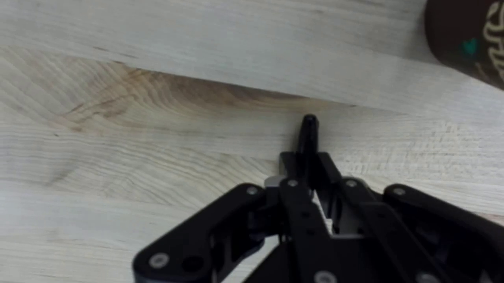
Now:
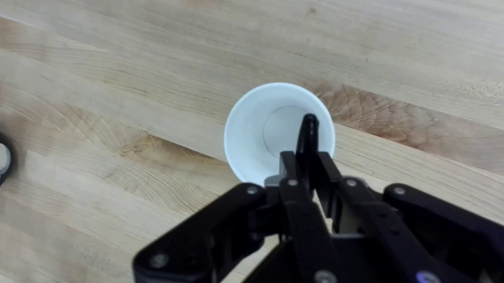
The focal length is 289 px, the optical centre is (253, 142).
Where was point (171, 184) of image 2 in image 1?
[209, 167]
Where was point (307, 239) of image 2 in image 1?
on the gripper
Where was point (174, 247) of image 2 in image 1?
on the gripper
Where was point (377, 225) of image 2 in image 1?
on the gripper
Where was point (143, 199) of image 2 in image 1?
[154, 206]
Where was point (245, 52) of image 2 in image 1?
out of view
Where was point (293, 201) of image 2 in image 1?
on the gripper
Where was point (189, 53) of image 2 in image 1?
out of view
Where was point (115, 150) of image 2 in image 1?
[53, 120]
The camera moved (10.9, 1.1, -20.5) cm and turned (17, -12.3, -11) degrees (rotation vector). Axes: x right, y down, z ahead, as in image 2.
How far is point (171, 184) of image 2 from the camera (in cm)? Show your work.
Same point in image 1: (209, 167)
Lens distortion: small
Without the rotation = (209, 167) rotated by (-17, 12.3, 11) degrees = (258, 254)
Disparity in x = 258 - 171 = 87 px
Pixels from centre = 258 - 253 = 5 px
Depth = (focal length · move right - pixels from centre · move ahead) / disparity = (289 · 10.9 - 5 · (-20.5)) / 87 = (3150.1 - (-102.5)) / 87 = 3252.6 / 87 = 37.4 cm
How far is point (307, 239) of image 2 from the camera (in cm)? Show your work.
Same point in image 1: it moves with the camera, so can't triangulate
Estimated depth ≈ 8.5 cm
